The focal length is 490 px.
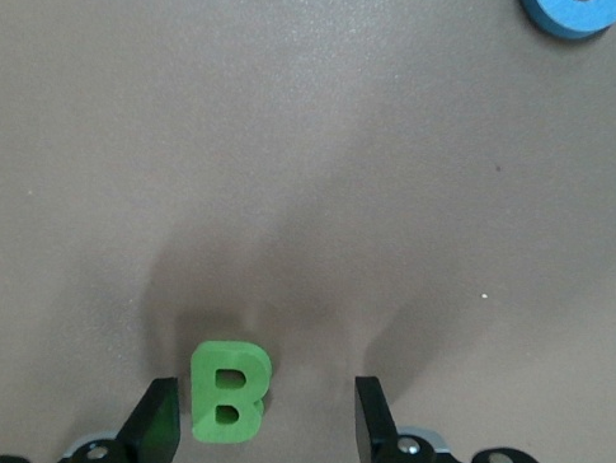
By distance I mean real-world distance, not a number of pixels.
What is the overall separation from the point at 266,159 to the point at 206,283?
44 millimetres

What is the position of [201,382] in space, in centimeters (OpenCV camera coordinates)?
(-3.2, 4.5, 14.8)

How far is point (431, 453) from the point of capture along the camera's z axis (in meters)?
0.112

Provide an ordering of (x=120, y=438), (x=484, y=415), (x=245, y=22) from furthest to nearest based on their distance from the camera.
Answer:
1. (x=484, y=415)
2. (x=245, y=22)
3. (x=120, y=438)

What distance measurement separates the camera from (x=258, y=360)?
146 millimetres

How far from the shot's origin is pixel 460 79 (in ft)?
0.491

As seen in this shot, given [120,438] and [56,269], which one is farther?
[56,269]

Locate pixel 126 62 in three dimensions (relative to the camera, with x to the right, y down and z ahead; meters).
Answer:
(-0.055, -0.051, 0.147)

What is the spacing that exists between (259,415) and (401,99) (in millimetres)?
105

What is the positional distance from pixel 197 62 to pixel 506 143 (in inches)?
3.86

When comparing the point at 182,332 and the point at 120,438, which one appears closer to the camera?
the point at 120,438

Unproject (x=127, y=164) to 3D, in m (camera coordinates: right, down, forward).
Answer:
(-0.056, -0.021, 0.151)

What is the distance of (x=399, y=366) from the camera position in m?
0.163

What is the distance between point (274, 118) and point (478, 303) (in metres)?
0.088

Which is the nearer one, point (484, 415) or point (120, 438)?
point (120, 438)

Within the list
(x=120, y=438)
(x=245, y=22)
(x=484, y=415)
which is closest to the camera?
(x=120, y=438)

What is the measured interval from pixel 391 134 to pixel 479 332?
0.070 metres

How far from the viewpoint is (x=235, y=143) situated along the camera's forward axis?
0.495ft

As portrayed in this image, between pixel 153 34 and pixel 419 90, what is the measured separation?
0.083 metres

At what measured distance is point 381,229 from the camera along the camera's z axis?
6.13 inches

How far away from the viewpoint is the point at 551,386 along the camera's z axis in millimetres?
165

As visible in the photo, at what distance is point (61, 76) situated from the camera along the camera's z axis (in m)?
0.147

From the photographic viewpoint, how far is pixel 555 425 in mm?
167
